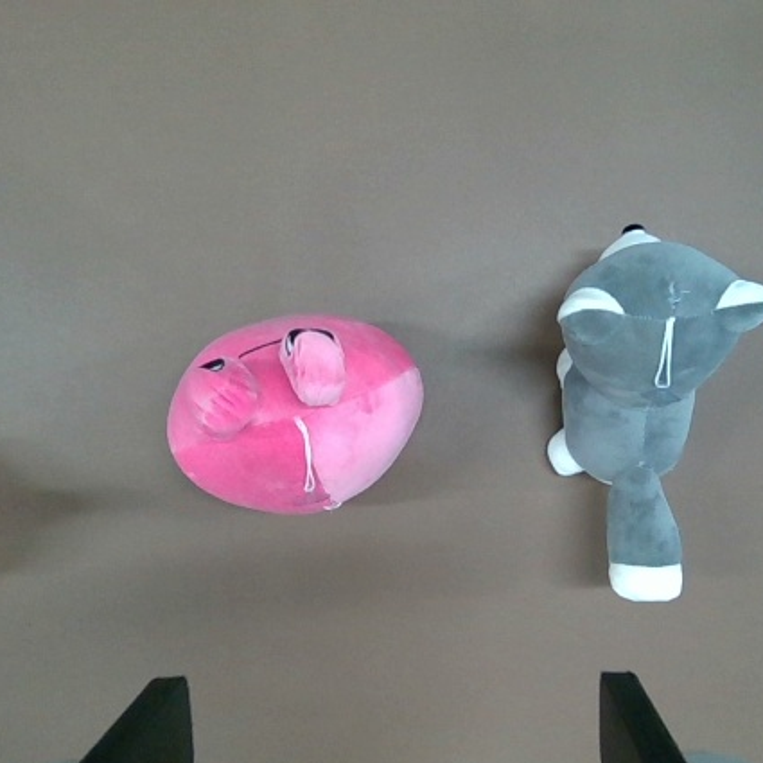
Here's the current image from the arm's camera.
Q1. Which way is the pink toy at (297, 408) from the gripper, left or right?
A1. Left.

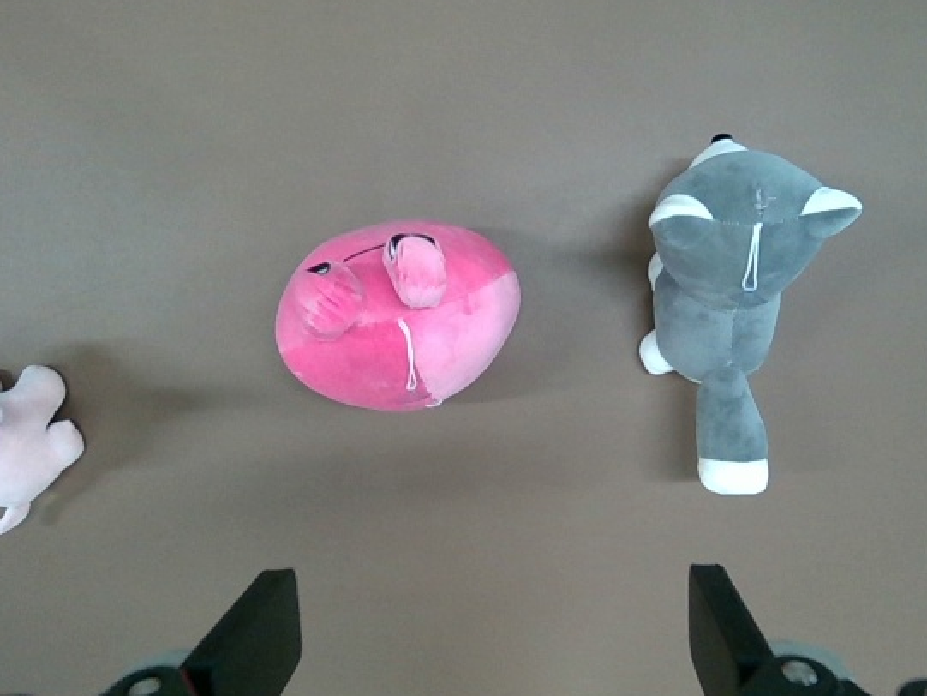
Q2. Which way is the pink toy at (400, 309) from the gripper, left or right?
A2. Left.

